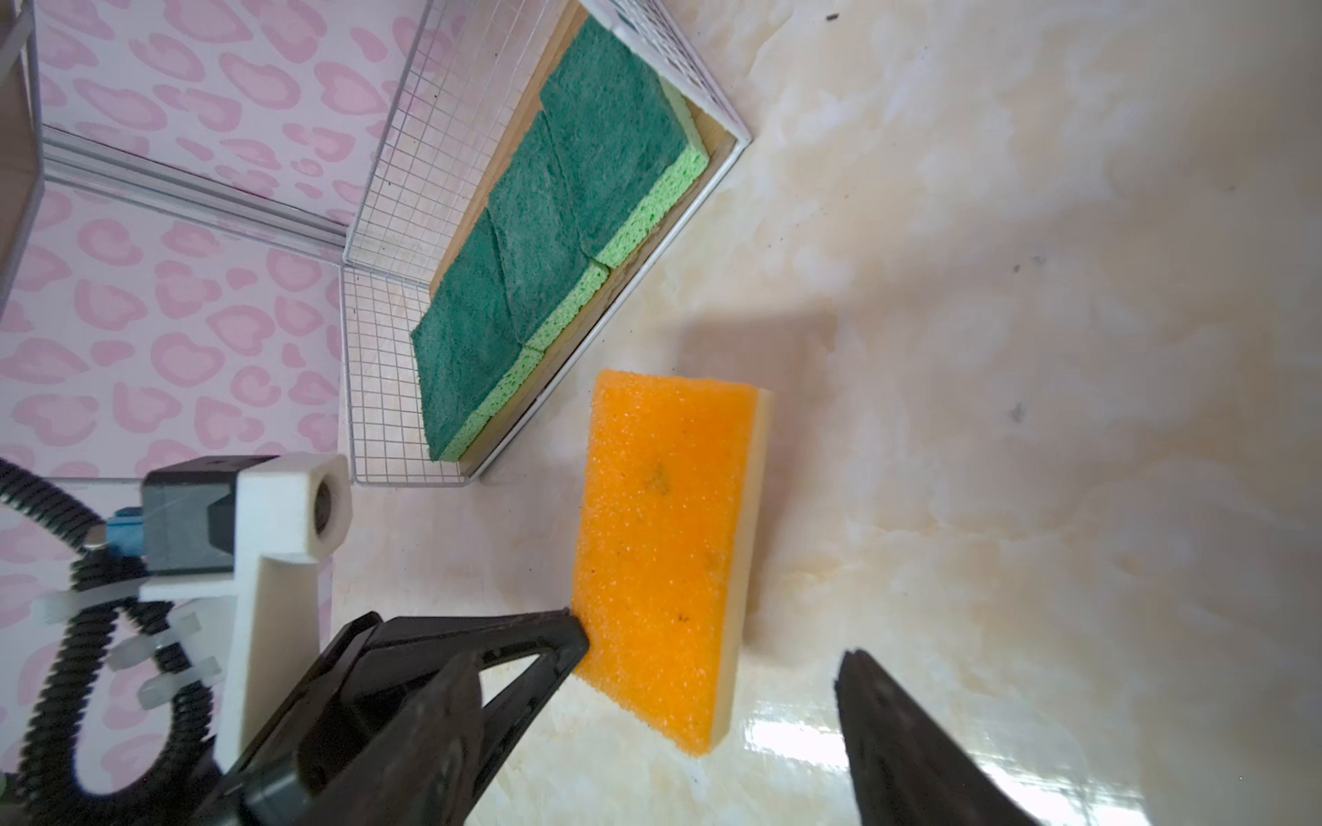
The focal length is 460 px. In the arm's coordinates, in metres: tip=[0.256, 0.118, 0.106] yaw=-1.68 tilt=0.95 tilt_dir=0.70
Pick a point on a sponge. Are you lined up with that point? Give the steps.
Sponge: pixel (658, 544)
Spot straight below the gripper: (850, 593)
Gap right in the picture ~ -0.047 m
Gap up in the picture ~ 0.016 m
Picture right, in the arm's axes = (cos(yaw), sin(yaw)) = (cos(-1.68), sin(-1.68)) = (-0.109, -0.994)
Picture up, in the arm's axes = (-sin(yaw), cos(yaw)) = (0.994, -0.109)
Move = gap right * picture right + gap up * picture up = -0.047 * (-0.109, -0.994) + 0.016 * (0.994, -0.109) = (0.021, 0.045) m
Goal = tip + move = (0.256, 0.118) + (0.021, 0.045) = (0.277, 0.163) m
Distance to move = sqrt(0.021**2 + 0.045**2) = 0.050 m
Lined up (within 0.02 m)? 0.050 >= 0.02, so no
